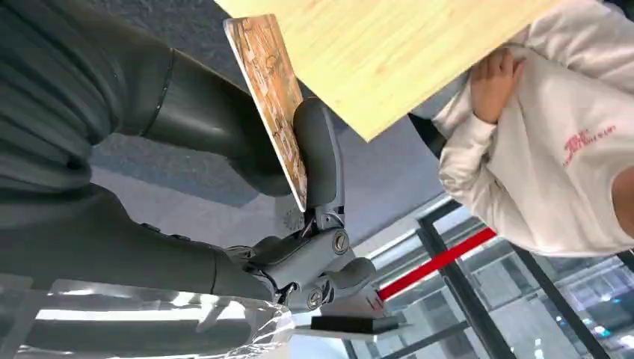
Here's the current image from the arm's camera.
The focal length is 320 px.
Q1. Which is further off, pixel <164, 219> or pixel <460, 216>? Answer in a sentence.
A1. Of pixel <164, 219> and pixel <460, 216>, the one with the larger depth is pixel <460, 216>.

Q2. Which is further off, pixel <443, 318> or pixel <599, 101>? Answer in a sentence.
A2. Of pixel <443, 318> and pixel <599, 101>, the one with the larger depth is pixel <443, 318>.

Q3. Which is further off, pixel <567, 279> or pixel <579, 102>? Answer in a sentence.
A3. Of pixel <567, 279> and pixel <579, 102>, the one with the larger depth is pixel <567, 279>.

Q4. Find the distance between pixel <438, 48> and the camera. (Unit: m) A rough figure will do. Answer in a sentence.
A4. The distance from the camera to pixel <438, 48> is 0.5m.

